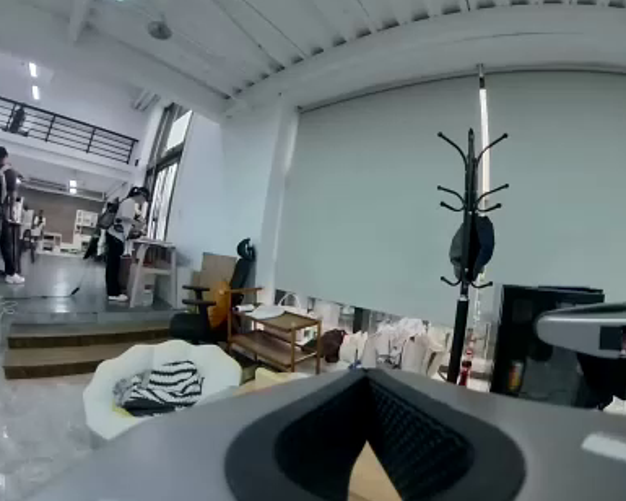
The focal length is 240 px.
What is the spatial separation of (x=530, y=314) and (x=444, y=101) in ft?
5.318

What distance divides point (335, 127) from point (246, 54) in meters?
1.212

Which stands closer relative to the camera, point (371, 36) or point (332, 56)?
point (371, 36)

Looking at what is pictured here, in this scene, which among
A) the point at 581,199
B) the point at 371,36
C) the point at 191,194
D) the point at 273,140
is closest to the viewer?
the point at 581,199

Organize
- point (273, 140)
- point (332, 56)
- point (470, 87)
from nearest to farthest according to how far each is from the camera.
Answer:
point (470, 87)
point (332, 56)
point (273, 140)

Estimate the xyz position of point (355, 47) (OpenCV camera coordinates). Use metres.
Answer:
(0.267, -1.694, 1.697)

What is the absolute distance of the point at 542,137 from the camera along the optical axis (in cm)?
104.1

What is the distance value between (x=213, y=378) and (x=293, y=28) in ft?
8.707

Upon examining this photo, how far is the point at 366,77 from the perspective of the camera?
1.842 meters

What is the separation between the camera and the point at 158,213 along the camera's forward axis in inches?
200.85

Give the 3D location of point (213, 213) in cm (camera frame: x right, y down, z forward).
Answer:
(-116.1, -42.0, 287.3)

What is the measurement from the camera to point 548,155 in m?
1.015

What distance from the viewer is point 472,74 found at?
1354 millimetres

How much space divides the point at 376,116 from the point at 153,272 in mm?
2882

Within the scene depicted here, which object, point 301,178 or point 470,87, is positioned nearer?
point 470,87

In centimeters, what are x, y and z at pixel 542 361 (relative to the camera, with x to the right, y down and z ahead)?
(81.5, 42.4, 60.4)

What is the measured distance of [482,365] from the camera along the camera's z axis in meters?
1.302

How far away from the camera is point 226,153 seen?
2.875 m

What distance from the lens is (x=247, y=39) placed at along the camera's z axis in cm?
189.6

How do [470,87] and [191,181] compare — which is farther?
[191,181]

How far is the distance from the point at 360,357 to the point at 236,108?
2.977 m

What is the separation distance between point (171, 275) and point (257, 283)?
137.4cm

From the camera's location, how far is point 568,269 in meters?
0.915
